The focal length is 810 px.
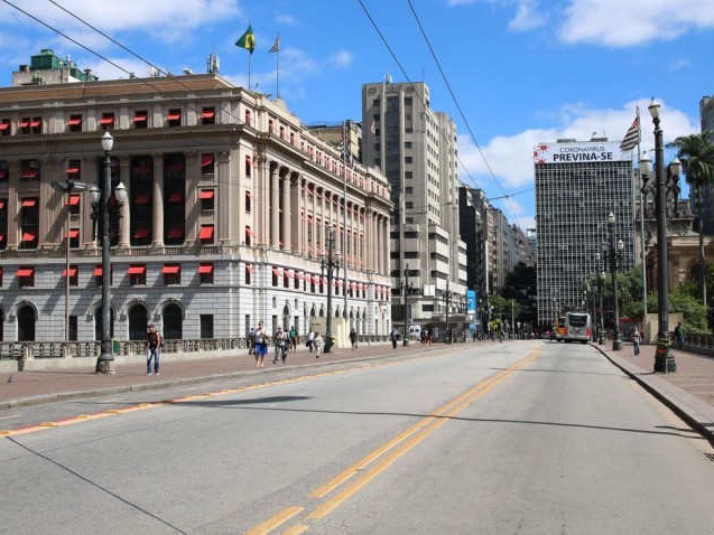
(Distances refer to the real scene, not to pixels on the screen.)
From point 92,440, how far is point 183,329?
62.1m

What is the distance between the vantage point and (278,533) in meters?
6.43

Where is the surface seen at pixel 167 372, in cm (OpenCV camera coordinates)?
(-730, 404, 3130)

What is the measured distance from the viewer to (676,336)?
52.1 meters

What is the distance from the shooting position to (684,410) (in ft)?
49.9

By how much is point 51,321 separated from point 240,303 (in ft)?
60.2

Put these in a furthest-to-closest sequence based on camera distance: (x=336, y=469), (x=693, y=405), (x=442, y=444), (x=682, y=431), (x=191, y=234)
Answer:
(x=191, y=234), (x=693, y=405), (x=682, y=431), (x=442, y=444), (x=336, y=469)

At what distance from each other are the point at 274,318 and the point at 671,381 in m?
56.2

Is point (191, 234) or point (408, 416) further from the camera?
point (191, 234)

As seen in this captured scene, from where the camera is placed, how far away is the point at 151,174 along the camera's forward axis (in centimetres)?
7543

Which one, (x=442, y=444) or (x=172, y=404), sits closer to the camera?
(x=442, y=444)

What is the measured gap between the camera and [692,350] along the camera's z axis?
5087cm

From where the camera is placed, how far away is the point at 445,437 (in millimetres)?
11805

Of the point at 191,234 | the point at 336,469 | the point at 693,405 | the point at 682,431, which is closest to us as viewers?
the point at 336,469

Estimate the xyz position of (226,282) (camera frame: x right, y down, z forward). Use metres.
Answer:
(-11.44, 1.33, 71.45)

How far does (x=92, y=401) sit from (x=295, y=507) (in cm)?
1282

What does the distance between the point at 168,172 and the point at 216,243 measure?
8677 mm

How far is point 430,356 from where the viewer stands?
50129 mm

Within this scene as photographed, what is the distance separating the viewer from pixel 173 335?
73.6 m

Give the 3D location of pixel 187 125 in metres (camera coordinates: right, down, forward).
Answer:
(-15.09, -12.64, 72.41)

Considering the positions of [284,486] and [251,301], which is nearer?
[284,486]

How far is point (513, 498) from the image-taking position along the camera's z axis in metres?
7.81

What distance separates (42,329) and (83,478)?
235ft
